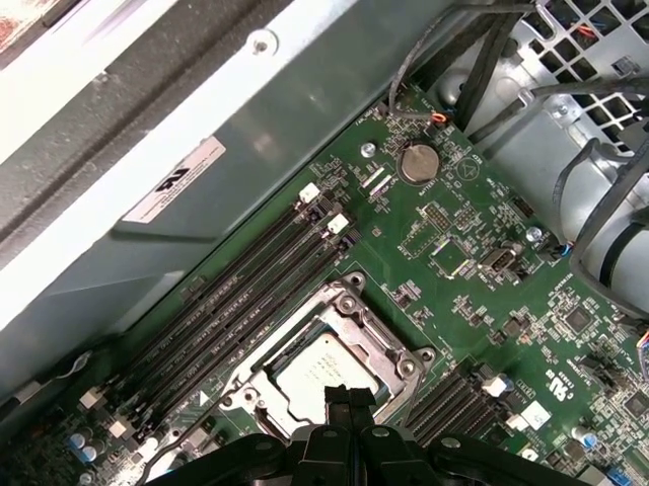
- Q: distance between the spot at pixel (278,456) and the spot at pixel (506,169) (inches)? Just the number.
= 7.9
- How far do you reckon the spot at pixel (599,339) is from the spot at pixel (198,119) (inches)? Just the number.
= 9.5
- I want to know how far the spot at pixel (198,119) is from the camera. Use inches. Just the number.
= 2.5
